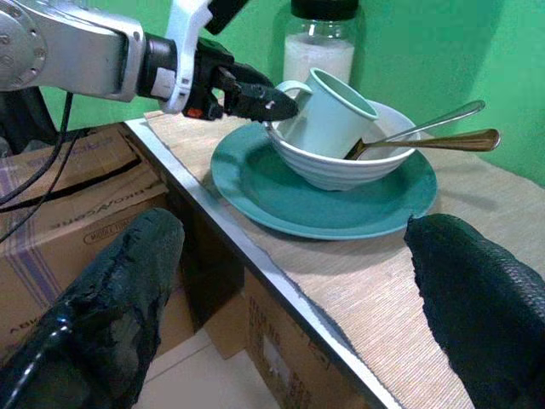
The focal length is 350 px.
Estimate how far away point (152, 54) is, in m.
0.23
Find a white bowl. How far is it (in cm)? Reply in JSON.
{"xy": [329, 174], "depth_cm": 29.3}
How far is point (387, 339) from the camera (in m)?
0.23
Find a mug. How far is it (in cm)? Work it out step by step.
Position in the image: (334, 118)
Opposite edges: (282, 83), (354, 144)
Apparent size = √((354 - 282)² + (144 - 83)²) = 94 px
Actual size ≈ 8.9 cm
Depth = focal length × actual size / apparent size = 350 × 8.9 / 94 = 33.1 cm
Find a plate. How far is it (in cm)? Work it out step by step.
Position in the image: (264, 189)
Opposite edges: (211, 168), (431, 206)
Apparent size = √((431 - 211)² + (206 - 168)²) = 223 px
Actual size ≈ 20.4 cm
Depth = focal length × actual size / apparent size = 350 × 20.4 / 223 = 32.0 cm
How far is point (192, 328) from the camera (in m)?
0.91
